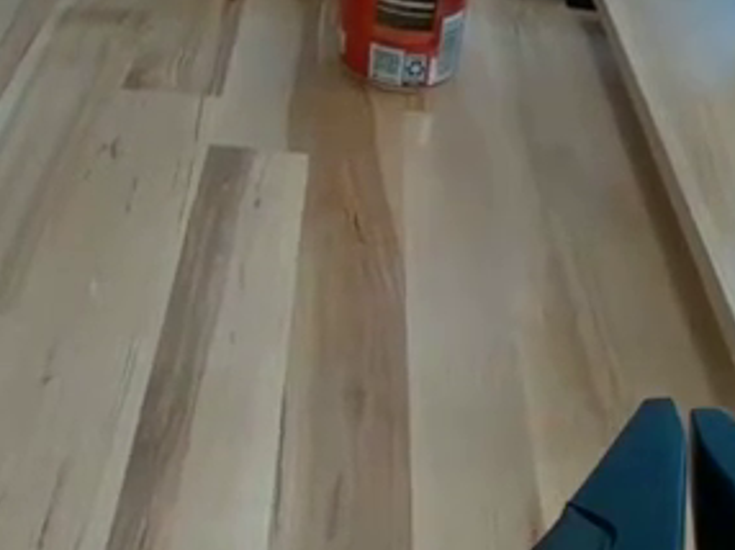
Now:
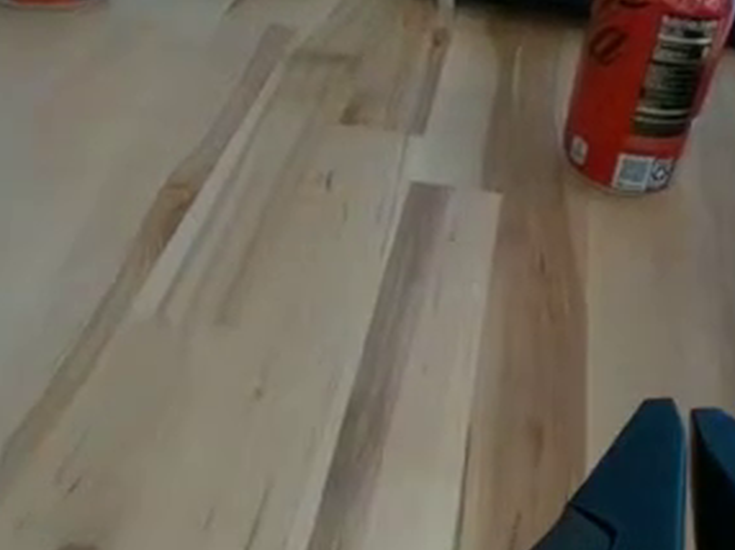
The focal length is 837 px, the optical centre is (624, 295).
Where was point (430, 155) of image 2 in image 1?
[229, 117]
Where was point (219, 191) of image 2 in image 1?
out of view
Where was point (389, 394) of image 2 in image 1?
[194, 368]
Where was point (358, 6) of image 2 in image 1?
out of view
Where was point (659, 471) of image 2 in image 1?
on the gripper
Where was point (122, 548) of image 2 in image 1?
out of view
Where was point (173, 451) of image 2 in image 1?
out of view
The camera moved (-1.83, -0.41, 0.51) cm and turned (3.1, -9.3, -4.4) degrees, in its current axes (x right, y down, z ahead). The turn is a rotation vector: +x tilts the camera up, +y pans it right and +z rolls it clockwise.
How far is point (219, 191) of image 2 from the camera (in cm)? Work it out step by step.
In image 1: out of view, so can't triangulate
Depth by eye ≈ 37.2 cm
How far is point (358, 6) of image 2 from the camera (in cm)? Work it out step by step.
In image 1: out of view, so can't triangulate
Depth by eye ≈ 53.1 cm
